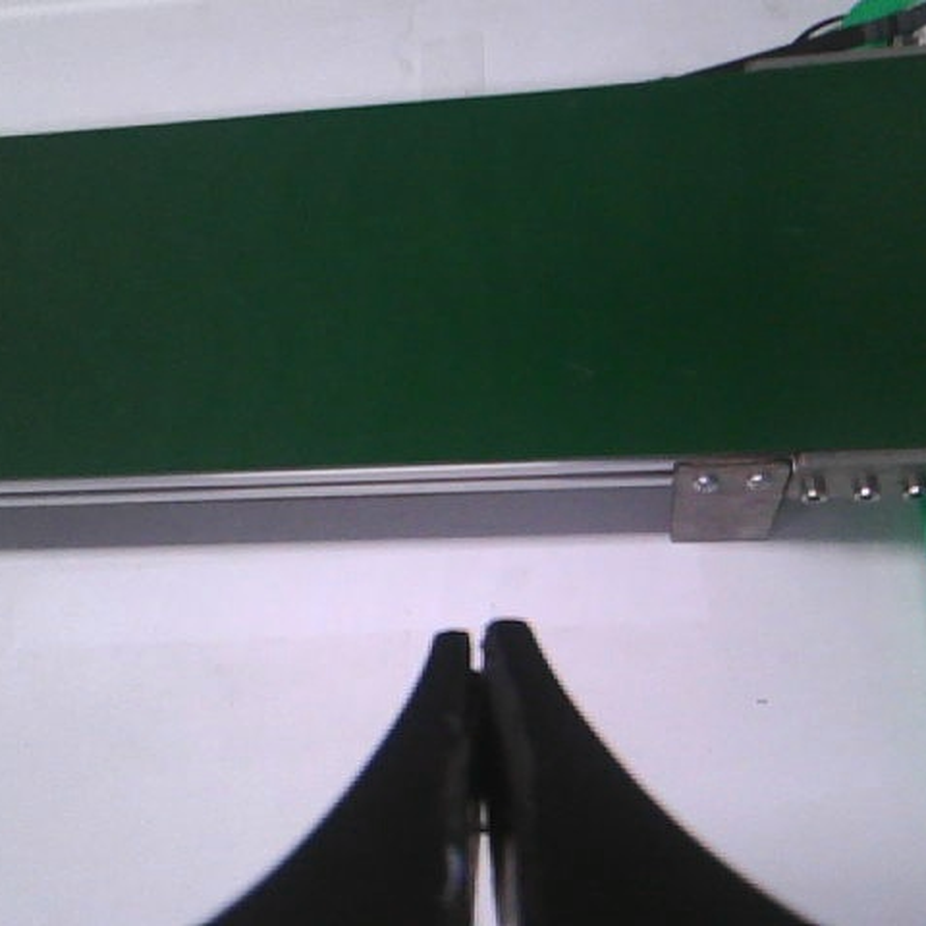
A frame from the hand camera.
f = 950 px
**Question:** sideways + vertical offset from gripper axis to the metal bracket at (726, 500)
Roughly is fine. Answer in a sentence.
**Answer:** Aligning the claw with the metal bracket at (726, 500) in gripper coordinates takes 76 millimeters right and 54 millimeters down.

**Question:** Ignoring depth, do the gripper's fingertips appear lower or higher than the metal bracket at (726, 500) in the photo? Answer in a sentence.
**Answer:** The gripper's fingertips are lower in the photo.

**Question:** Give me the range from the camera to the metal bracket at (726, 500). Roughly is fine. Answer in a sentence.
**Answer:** From the look of it, the metal bracket at (726, 500) is 304 millimeters from the camera.

